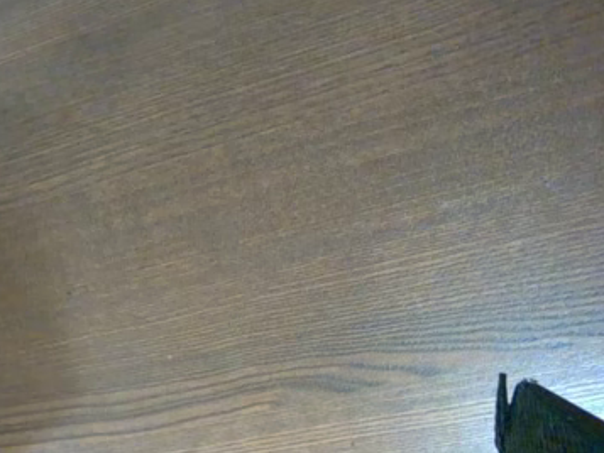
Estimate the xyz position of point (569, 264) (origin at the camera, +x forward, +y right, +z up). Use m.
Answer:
(0.335, 0.152, -0.021)

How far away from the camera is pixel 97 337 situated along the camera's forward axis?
0.36 metres

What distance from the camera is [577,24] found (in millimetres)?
333

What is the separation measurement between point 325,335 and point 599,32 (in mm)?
238

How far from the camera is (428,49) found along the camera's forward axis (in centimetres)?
34.0

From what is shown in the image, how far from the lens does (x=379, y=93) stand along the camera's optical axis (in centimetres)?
34.3

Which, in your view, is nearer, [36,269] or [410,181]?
[410,181]

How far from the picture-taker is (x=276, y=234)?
350 mm

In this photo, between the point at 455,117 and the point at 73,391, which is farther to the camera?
the point at 73,391

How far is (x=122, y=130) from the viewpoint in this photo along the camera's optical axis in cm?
35.9

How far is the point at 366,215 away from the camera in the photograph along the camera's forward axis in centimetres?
34.5

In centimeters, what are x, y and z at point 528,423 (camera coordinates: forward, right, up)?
(9.3, 3.6, -3.1)

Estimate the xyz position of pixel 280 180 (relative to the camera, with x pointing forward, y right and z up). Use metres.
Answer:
(0.350, -0.015, 0.030)

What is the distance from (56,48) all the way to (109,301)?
181 millimetres

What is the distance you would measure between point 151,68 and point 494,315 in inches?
10.47

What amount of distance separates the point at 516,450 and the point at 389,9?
300 mm

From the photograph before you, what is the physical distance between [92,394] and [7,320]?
81 mm

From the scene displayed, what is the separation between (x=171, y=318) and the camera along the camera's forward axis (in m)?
0.36

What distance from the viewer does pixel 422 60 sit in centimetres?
34.1

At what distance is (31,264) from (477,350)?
0.30 m
